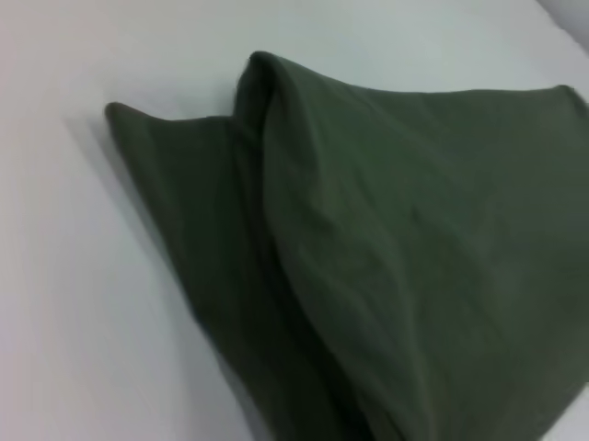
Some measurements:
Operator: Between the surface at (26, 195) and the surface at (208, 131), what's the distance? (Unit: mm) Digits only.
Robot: 104
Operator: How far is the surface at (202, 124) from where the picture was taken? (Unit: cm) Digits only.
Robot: 30.5
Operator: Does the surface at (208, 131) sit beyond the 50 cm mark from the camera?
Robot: no
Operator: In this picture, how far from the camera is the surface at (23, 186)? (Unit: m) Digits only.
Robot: 0.234
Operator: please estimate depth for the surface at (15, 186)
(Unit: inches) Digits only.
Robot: 9.1
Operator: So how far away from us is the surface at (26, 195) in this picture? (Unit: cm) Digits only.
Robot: 23.2
